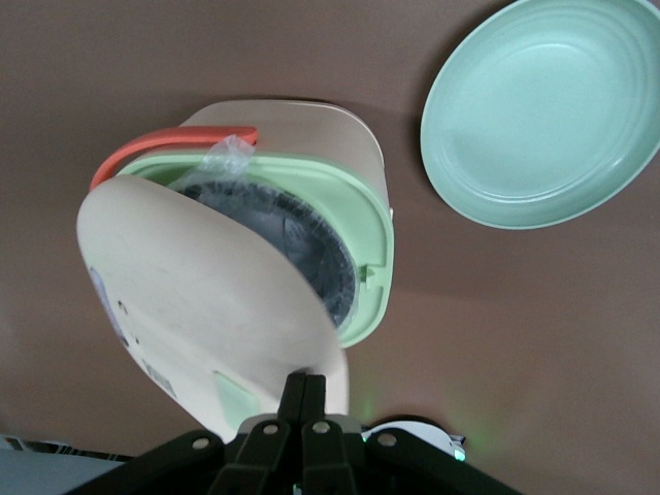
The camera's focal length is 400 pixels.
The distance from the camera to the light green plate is 33.5 cm.
